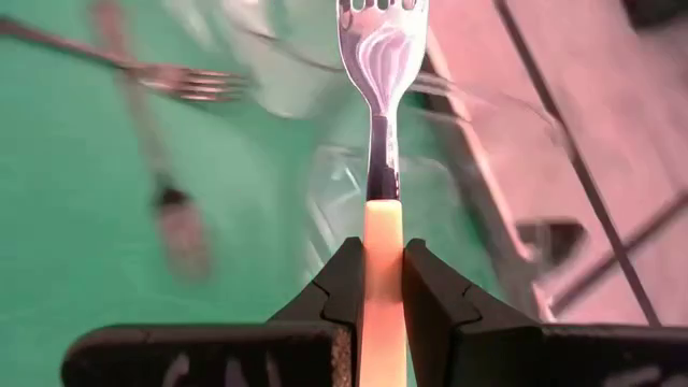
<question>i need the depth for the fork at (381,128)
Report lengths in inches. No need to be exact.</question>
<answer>4in</answer>
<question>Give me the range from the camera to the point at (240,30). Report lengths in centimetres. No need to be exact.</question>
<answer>28cm</answer>
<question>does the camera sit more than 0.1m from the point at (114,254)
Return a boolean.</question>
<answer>true</answer>
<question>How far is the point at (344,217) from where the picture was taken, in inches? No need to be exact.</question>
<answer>11in</answer>
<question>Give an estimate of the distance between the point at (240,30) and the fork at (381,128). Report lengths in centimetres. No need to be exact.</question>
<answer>24cm</answer>
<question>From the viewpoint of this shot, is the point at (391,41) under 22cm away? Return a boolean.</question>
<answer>true</answer>
